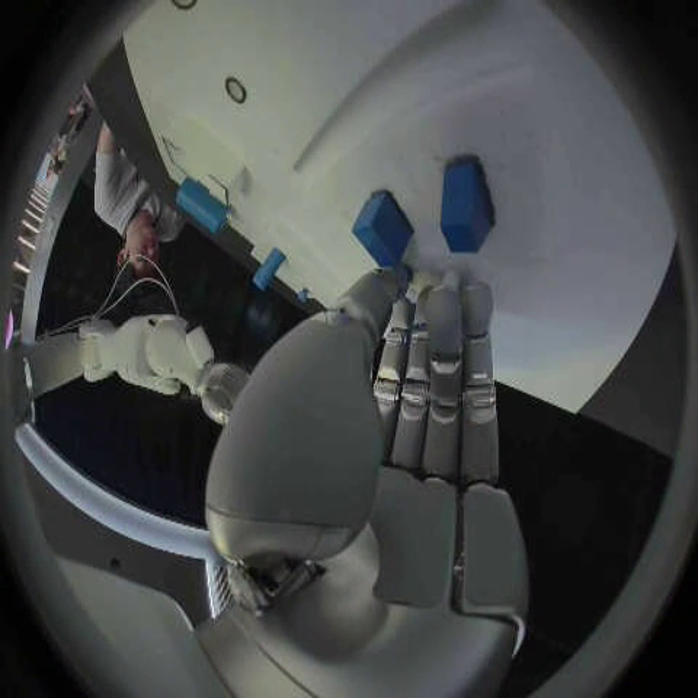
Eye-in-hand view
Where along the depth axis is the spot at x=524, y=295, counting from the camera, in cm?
Around 6.3 cm.
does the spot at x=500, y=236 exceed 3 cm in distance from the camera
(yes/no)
yes
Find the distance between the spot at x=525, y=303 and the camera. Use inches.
2.6 in, roughly.
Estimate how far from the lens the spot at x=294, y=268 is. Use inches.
9.1 in.
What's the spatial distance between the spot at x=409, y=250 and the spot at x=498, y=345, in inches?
About 3.4 in.
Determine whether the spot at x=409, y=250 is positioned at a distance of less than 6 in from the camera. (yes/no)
yes
